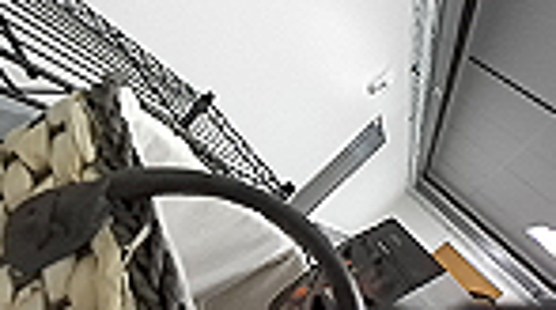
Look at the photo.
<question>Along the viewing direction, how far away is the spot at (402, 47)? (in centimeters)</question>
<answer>137.5 cm</answer>
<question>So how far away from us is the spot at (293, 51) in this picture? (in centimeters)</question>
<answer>96.5 cm</answer>
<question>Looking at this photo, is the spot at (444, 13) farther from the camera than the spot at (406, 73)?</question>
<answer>no</answer>
